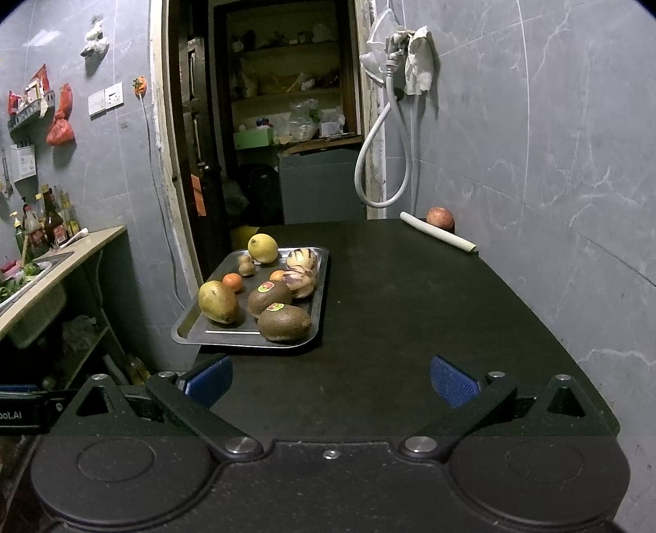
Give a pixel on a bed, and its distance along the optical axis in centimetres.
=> No bed in view
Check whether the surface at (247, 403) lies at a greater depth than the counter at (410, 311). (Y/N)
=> N
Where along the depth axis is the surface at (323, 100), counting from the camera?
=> 197.5 cm
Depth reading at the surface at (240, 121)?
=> 198.9 cm
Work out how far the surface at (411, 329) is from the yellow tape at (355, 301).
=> Can't see any yellow tape
